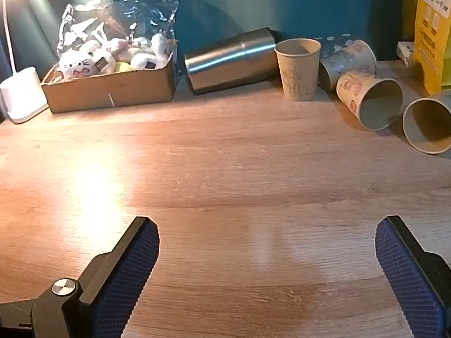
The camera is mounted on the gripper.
Say which is nearer to the lens: the steel tumbler or the yellow pouch. Answer in a sentence. The yellow pouch is nearer.
Let's figure out how wide the steel tumbler is. (Unit: meters) Tell me briefly. Maybe 0.079 metres.
What's the physical length of the steel tumbler (meters)? Tell me briefly. Around 0.149 metres, longest side.
Depth of the lit desk lamp from the viewer (meters)? Answer in a sentence. I'd estimate 0.527 metres.
What's the camera depth reading for the wooden table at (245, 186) (meters)? Tell me briefly. Approximately 0.370 metres.
